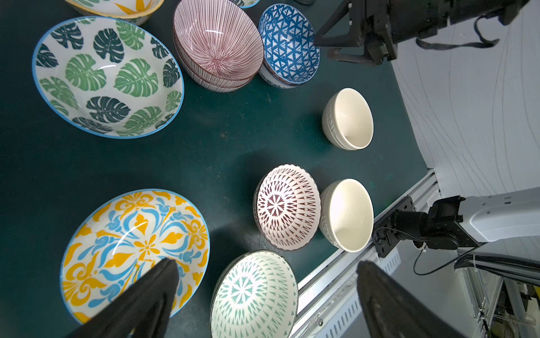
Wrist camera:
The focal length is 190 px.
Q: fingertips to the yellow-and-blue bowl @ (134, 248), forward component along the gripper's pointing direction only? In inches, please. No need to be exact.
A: 3in
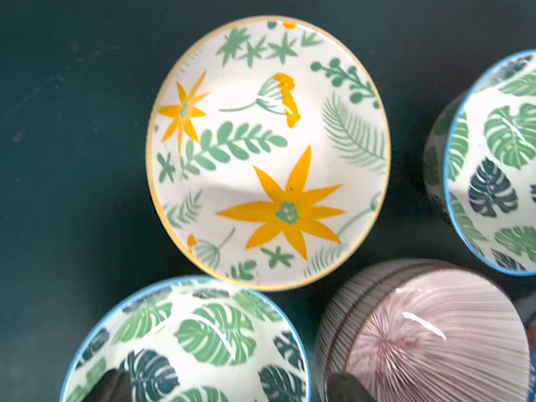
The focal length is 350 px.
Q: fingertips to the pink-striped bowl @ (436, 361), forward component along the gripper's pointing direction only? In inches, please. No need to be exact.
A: 4in
